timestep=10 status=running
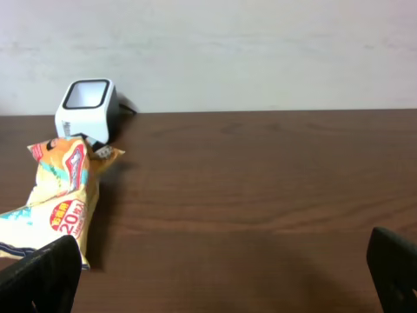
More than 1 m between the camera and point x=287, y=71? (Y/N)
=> N
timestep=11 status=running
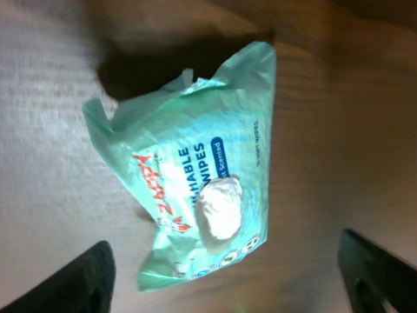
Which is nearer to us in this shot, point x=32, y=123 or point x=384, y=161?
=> The nearer one is point x=32, y=123.
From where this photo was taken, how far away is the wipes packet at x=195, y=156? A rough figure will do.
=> About 0.10 m from the camera.
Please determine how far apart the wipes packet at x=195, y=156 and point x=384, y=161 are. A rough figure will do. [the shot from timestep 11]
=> I'd say 0.15 m.
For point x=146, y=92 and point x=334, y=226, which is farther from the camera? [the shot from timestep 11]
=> That's point x=334, y=226.
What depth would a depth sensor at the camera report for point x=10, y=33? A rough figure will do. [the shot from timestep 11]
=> Point x=10, y=33 sits about 0.10 m away.
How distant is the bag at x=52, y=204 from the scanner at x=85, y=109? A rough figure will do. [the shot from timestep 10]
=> My estimate is 0.25 m.
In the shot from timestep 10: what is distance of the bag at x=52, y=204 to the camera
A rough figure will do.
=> Looks like 0.28 m.
